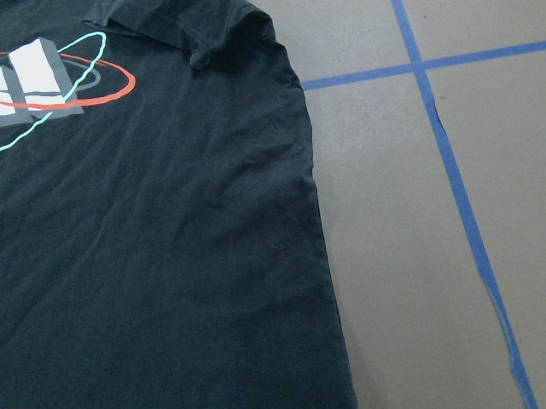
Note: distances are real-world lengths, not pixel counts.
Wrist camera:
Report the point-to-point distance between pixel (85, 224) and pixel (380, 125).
0.262 m
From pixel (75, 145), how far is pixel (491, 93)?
0.372 m
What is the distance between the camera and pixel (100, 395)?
0.276 m
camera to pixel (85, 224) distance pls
0.331 m
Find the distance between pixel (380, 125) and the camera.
0.336 m
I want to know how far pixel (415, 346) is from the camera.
0.267 m
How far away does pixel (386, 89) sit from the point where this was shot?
0.349 m
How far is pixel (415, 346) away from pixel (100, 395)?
0.221 m
